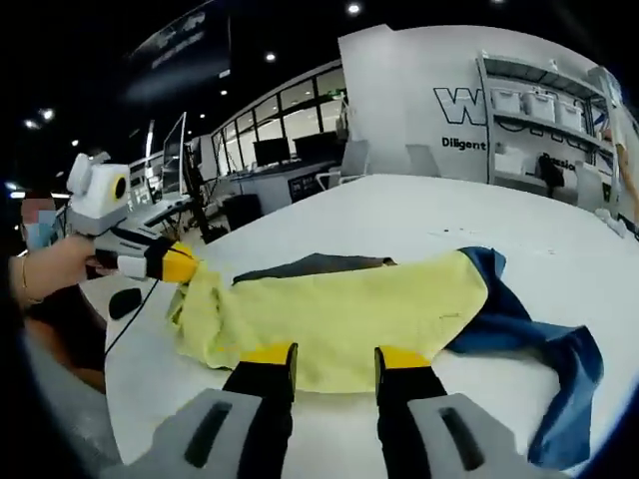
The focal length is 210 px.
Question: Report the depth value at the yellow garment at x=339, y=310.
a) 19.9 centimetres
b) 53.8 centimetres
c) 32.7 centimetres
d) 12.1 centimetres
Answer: a

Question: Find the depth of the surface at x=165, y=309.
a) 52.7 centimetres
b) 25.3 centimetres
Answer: b

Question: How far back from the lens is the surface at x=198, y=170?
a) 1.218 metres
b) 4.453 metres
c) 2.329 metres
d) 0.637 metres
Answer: c

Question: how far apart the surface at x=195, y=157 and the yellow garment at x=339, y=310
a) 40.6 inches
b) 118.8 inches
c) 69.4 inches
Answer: b

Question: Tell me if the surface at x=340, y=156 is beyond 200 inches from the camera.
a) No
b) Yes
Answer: a

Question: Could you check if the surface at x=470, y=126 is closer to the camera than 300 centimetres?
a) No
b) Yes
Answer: b

